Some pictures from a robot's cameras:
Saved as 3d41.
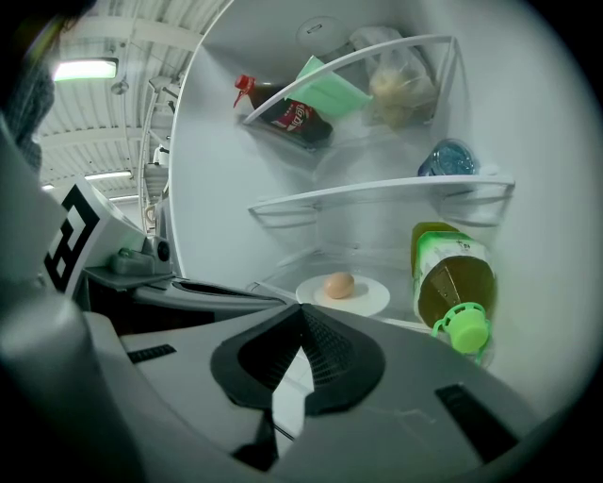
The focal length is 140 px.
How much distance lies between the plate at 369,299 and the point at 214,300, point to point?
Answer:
21.8 centimeters
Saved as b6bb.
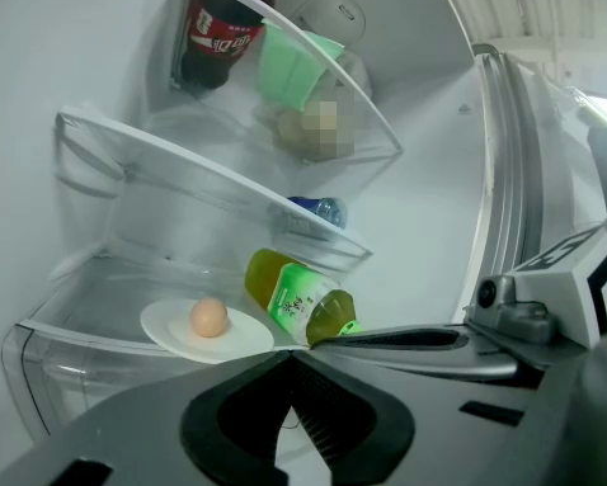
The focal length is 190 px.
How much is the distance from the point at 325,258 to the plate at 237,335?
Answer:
22.8 centimeters
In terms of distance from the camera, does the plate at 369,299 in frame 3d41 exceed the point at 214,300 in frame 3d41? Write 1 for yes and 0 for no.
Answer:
1
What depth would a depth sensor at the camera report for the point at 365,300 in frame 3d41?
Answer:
20.5 centimeters
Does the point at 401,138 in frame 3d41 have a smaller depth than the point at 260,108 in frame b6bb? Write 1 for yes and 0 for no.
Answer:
1
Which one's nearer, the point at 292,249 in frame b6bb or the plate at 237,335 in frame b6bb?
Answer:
the plate at 237,335 in frame b6bb
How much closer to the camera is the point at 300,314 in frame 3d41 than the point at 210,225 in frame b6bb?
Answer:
30.4 centimeters
